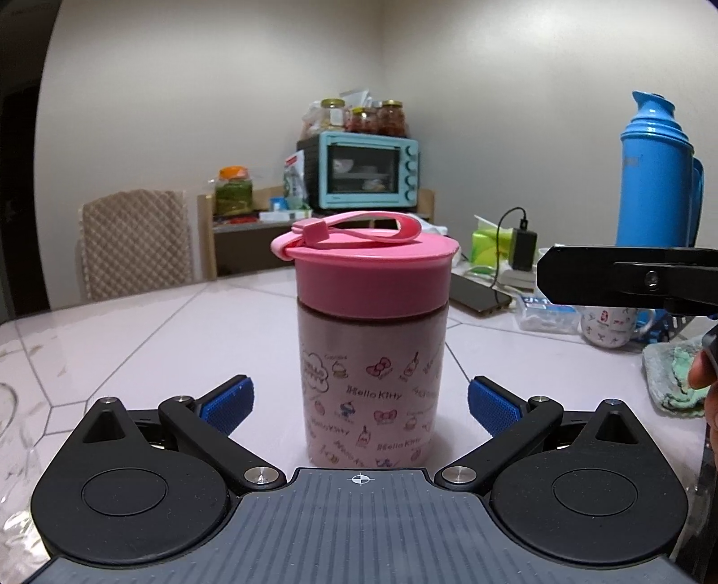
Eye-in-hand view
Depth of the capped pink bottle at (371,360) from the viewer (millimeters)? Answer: 156 mm
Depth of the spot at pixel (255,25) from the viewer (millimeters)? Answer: 1050 mm
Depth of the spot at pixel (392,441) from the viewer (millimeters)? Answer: 174 mm
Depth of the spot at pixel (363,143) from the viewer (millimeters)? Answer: 1183 mm
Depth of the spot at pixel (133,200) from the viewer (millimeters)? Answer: 944 mm
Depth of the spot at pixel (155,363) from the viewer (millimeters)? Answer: 305 mm
